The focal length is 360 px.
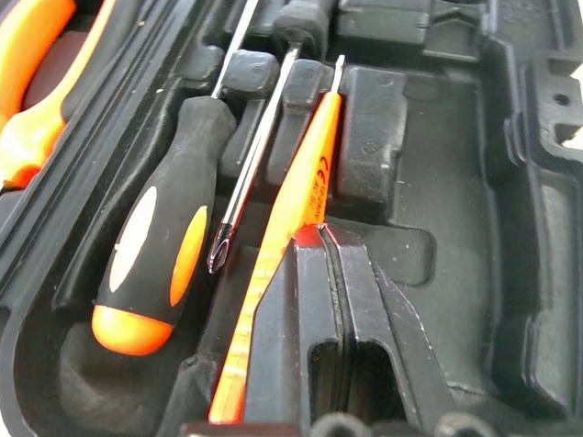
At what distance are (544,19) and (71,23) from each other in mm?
191

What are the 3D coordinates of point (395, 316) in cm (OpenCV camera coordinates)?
(2.1, 2.0, 7.4)

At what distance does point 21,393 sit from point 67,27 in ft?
0.487

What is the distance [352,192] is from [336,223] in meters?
0.015

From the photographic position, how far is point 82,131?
0.117m

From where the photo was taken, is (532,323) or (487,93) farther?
(487,93)

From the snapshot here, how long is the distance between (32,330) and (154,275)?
34 millimetres

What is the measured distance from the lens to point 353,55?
152mm

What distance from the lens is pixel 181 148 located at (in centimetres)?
11.7

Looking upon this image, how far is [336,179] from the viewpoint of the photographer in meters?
0.116

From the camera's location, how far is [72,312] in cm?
10.3

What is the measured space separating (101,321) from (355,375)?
68 mm

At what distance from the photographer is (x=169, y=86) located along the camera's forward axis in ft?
0.433

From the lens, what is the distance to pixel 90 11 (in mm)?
158

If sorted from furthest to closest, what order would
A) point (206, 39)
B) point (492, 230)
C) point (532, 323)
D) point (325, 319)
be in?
point (206, 39) > point (492, 230) > point (532, 323) > point (325, 319)

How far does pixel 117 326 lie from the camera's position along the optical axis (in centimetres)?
9.3

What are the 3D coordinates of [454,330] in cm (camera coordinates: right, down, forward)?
(4.8, 3.3, 10.6)

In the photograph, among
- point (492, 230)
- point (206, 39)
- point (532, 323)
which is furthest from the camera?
point (206, 39)

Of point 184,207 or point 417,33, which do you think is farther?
point 417,33

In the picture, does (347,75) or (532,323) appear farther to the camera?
(347,75)

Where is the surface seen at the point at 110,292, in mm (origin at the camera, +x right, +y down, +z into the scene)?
(-48, 20, 96)

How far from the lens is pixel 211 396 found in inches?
3.17

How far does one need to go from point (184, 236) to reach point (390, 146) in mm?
68
